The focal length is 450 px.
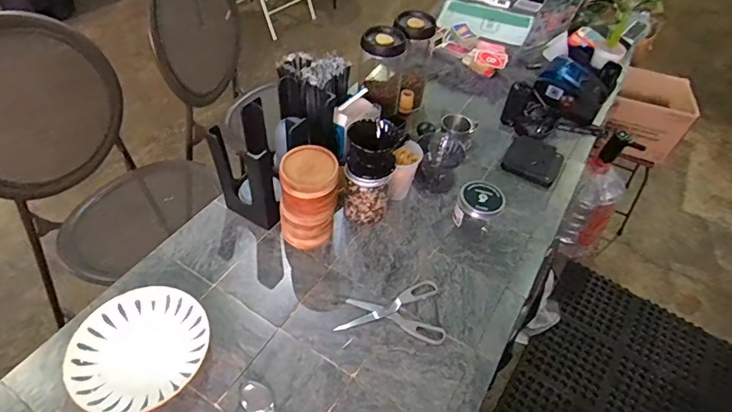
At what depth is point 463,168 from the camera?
3.596 ft

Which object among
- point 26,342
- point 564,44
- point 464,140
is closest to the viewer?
point 464,140

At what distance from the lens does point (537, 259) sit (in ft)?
2.967

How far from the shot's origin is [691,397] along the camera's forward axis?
1.820 metres

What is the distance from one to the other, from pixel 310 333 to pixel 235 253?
22.2 centimetres

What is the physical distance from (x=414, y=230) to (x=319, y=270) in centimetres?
22.1

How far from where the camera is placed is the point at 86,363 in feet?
2.277

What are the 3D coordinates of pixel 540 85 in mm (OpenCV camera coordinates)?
(492, -340, 1261)

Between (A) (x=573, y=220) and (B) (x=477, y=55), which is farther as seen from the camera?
(A) (x=573, y=220)

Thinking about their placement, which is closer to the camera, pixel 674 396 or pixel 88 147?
pixel 88 147

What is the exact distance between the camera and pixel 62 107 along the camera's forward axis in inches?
45.95

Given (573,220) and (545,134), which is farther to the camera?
(573,220)

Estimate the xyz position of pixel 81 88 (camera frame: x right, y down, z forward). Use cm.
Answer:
(-74.2, -30.7, 116.9)

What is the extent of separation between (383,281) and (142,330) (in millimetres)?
418

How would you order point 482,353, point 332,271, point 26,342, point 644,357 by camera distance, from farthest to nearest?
1. point 644,357
2. point 26,342
3. point 332,271
4. point 482,353

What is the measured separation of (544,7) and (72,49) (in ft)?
4.417

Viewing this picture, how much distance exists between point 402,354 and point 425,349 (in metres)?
0.041

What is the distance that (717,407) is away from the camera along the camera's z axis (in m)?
1.788

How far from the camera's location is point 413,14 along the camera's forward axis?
1.097 m

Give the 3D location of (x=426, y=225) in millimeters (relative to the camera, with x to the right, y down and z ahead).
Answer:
(128, 41, 950)

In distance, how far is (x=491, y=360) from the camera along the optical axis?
76.2 centimetres

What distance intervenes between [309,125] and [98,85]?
632mm

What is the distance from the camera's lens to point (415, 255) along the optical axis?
885mm
